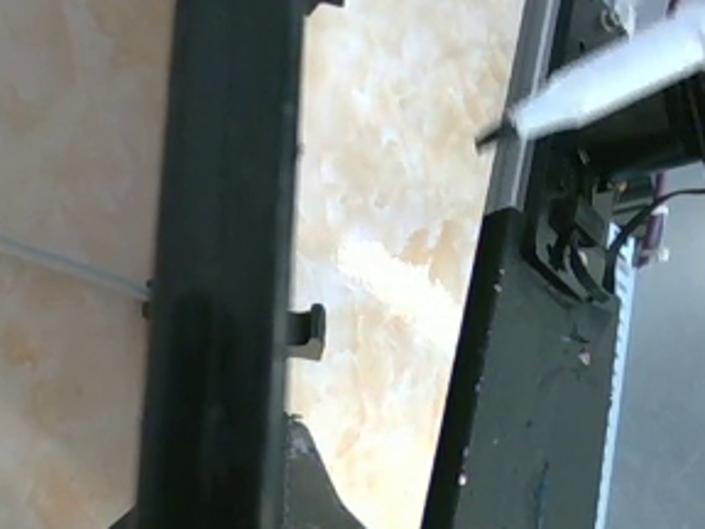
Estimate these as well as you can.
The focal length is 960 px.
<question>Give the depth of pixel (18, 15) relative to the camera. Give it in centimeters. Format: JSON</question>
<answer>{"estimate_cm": 30.2}</answer>
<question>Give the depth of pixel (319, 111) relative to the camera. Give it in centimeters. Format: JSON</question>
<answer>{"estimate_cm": 41.4}</answer>
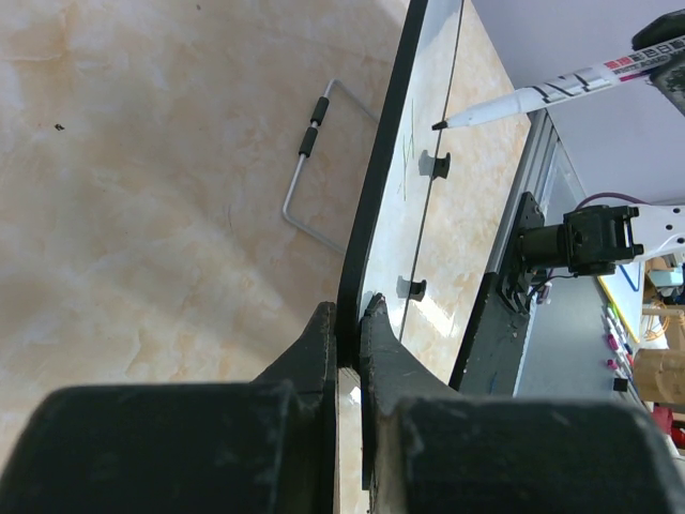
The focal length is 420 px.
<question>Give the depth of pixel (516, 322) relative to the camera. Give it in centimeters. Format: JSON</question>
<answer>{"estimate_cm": 59.6}</answer>
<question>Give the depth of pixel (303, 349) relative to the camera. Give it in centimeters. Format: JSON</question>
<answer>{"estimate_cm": 9.5}</answer>
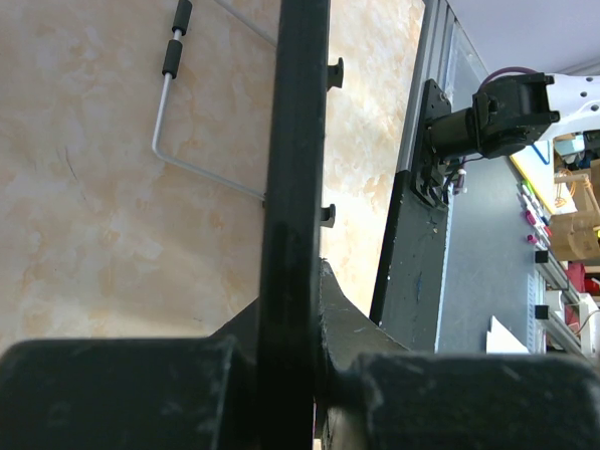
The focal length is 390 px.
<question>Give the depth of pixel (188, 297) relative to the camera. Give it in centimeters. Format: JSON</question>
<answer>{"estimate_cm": 27.3}</answer>
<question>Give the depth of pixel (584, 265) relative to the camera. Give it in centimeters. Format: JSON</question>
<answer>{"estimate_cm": 281.6}</answer>
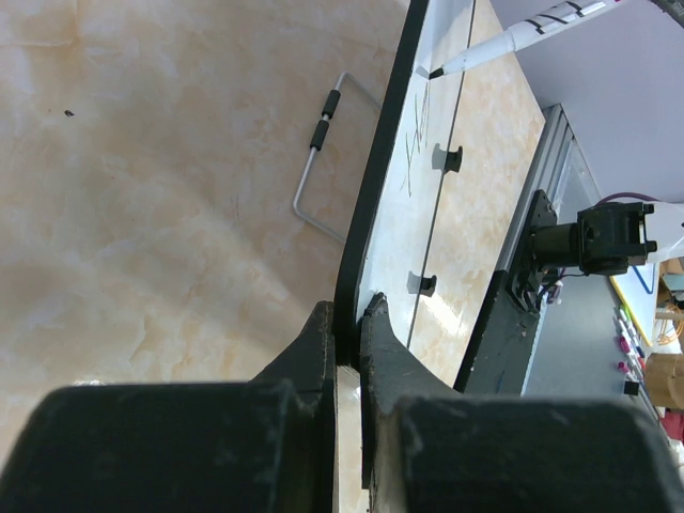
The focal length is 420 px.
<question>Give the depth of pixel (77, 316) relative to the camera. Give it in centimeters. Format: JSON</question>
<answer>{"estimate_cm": 23.1}</answer>
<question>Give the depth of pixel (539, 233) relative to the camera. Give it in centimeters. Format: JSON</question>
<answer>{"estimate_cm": 59.9}</answer>
